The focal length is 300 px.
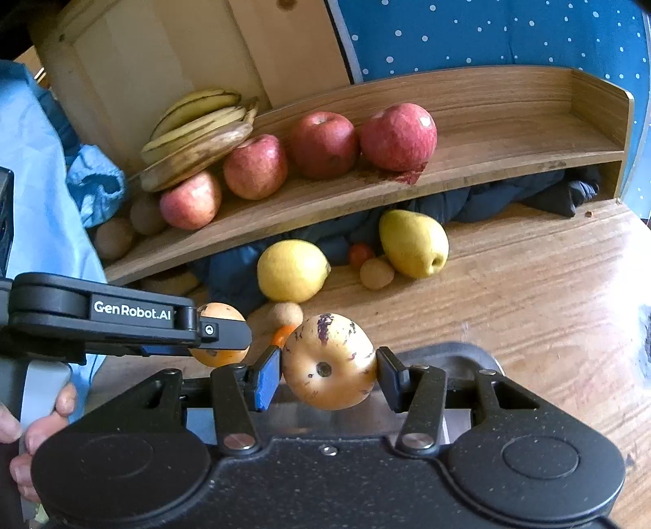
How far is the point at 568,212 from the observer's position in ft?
0.79

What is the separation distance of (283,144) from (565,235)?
11.73 inches

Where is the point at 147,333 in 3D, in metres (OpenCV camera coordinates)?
(-0.069, 0.020, 0.101)

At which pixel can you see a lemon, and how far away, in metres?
[292,270], 0.246 metres

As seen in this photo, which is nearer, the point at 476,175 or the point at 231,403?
the point at 231,403

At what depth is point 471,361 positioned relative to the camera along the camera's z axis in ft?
0.59

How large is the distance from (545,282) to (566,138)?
174mm

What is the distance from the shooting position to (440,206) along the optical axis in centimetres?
25.9

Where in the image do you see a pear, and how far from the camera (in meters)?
[413, 241], 0.227 meters

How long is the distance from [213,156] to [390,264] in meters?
0.18

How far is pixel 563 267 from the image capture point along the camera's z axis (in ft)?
0.70

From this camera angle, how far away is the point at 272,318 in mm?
249

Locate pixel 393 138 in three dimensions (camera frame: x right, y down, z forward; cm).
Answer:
(5.2, -11.4, 22.1)

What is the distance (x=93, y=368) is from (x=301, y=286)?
0.972 ft

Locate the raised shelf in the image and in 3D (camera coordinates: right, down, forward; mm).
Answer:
(488,162), at (143, -106, 232)

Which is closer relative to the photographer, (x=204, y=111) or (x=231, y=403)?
(x=231, y=403)

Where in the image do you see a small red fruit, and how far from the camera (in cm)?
[360,254], 27.1 cm

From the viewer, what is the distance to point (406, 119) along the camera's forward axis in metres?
0.22

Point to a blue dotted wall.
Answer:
[488,36]

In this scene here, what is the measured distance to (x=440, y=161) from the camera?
0.25 meters

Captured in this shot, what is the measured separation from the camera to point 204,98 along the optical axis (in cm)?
25.6
